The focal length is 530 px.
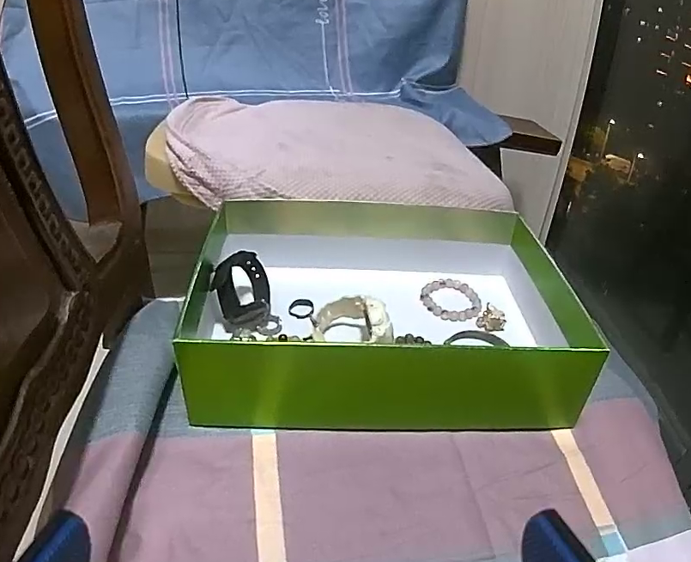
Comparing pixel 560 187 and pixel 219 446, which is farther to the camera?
pixel 560 187

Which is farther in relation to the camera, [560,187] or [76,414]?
[560,187]

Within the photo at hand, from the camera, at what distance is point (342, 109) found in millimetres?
730

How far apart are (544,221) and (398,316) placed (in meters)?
1.047

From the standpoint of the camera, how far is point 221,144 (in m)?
0.553

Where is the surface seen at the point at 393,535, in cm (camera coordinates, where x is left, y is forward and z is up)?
(-2.9, 26.8, -14.0)

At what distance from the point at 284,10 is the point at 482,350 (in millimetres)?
897

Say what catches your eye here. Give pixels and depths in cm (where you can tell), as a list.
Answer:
- cream bangle [349,309]
- green box [390,389]: 31.4 cm
- small dark ring [300,308]
- pink bead bracelet [448,301]
- black watch band [242,286]

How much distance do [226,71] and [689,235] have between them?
0.959 m

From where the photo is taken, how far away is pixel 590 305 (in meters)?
1.214

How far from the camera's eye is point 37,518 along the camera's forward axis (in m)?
0.202

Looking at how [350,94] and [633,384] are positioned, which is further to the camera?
[350,94]

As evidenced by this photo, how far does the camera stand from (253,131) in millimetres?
607

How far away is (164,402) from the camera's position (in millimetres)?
341

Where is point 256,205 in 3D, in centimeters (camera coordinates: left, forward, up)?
(7.8, 46.1, 6.8)

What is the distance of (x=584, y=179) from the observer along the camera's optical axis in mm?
1245

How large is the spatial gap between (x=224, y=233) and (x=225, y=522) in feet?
0.882

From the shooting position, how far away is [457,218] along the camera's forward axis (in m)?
0.475
